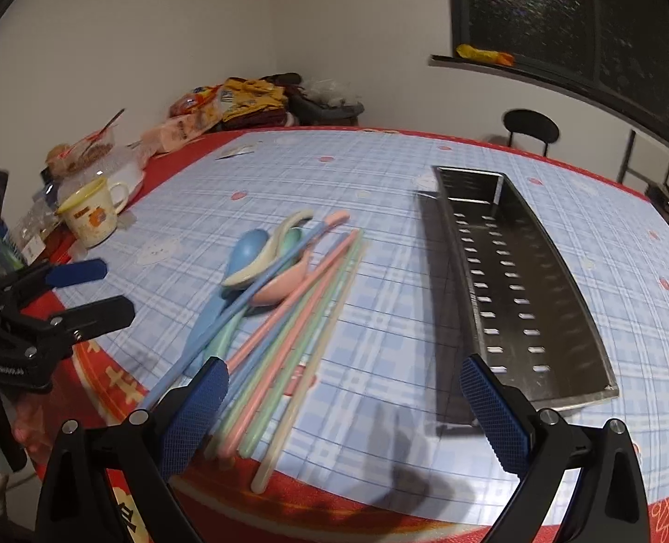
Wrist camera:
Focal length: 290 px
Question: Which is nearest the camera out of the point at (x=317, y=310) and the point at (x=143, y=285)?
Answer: point at (x=317, y=310)

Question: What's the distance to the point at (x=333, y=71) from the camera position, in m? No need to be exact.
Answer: 1.12

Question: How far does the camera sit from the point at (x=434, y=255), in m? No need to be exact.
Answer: 0.25

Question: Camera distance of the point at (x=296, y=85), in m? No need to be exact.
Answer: 1.04

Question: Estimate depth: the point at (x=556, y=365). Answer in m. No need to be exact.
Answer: 0.15

